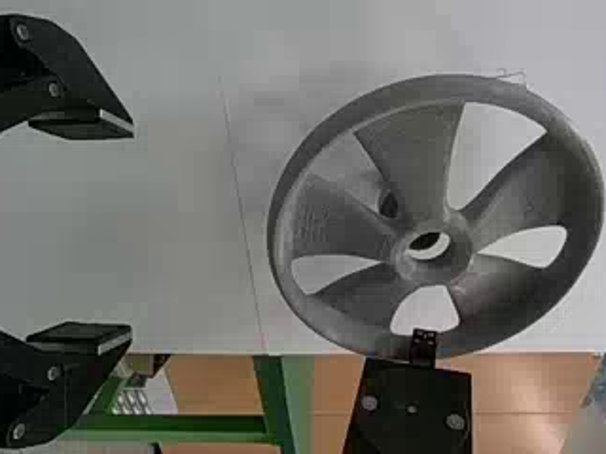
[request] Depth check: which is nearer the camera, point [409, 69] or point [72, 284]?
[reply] point [409, 69]
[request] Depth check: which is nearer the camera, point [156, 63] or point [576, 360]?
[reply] point [156, 63]
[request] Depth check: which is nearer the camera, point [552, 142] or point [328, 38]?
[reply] point [552, 142]
